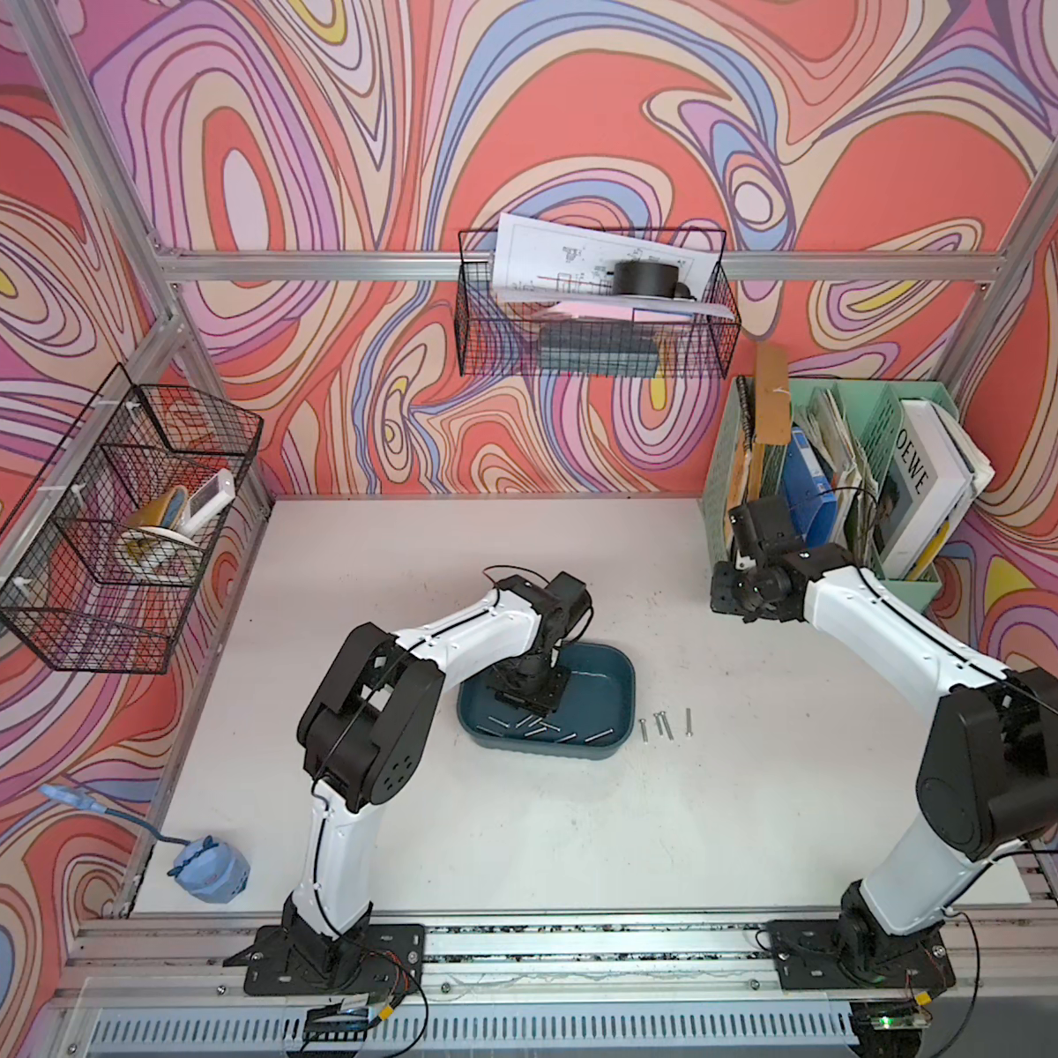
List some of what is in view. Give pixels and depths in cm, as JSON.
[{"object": "white tube in left basket", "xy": [208, 500], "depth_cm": 75.9}]
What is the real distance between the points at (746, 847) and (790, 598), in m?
0.380
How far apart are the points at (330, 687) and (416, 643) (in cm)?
8.0
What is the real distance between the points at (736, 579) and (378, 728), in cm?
49.2
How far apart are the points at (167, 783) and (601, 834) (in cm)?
62.8
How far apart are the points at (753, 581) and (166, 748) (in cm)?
87.1
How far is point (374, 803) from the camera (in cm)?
53.9
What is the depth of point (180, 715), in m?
0.995
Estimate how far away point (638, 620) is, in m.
1.060
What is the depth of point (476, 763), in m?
0.903
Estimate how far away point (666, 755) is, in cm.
92.1
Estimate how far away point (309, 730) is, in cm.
54.4
